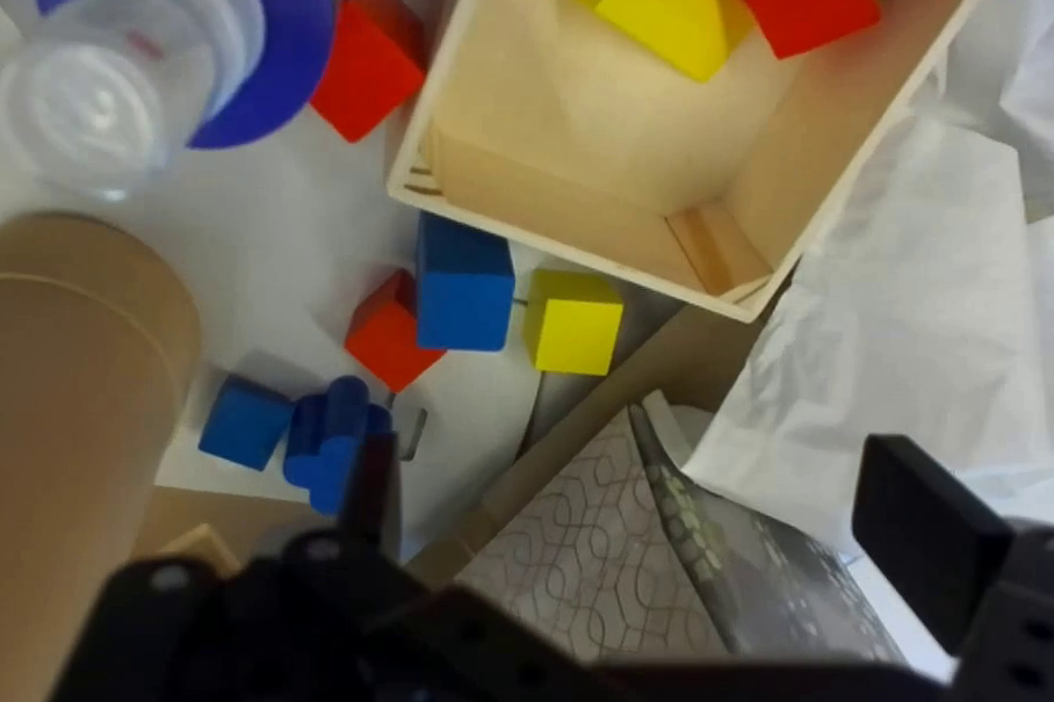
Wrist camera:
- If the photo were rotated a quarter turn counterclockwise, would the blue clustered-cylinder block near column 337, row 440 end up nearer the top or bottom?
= bottom
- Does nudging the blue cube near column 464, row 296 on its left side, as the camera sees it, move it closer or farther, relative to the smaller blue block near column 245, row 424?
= farther
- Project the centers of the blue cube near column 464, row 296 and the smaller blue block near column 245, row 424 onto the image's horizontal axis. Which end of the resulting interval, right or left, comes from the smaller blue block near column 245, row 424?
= left
